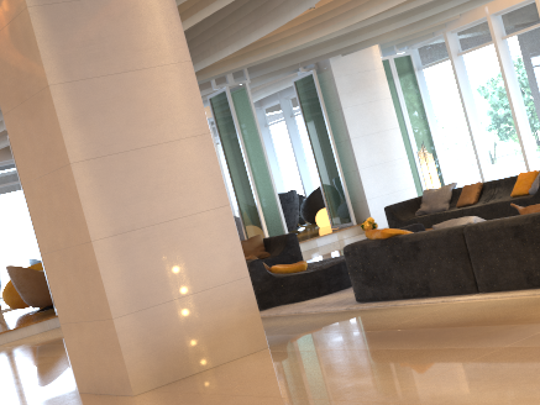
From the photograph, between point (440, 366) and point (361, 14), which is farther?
point (361, 14)

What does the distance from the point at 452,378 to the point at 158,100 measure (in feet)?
13.2

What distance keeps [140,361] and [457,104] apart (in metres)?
15.1

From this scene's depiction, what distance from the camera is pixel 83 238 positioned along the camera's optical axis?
346 inches

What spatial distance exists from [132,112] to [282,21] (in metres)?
6.90

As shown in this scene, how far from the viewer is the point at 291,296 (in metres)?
12.1

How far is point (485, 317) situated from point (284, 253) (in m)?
8.87

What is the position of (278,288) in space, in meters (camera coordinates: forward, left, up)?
(12.17, -0.10, -0.95)

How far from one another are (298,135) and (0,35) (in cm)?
1908

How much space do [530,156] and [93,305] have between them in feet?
45.1

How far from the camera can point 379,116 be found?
72.1 feet

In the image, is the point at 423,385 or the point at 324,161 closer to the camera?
the point at 423,385

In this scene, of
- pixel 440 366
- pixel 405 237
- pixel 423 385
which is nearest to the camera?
pixel 423 385

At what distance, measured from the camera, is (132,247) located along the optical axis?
8825 mm

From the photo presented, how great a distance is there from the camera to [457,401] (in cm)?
546

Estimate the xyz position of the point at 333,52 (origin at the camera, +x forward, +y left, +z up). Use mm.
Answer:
(21281, -1229, 2920)

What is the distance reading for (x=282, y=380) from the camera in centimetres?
750

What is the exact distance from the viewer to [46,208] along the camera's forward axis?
30.7ft

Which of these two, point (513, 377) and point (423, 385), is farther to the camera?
point (423, 385)

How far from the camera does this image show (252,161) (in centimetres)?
2131

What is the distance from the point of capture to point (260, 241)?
17.0 metres

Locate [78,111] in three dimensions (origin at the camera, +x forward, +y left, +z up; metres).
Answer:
(8.74, 1.49, 0.71)

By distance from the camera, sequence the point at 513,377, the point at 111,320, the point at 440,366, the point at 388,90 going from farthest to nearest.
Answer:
the point at 388,90 > the point at 111,320 > the point at 440,366 > the point at 513,377
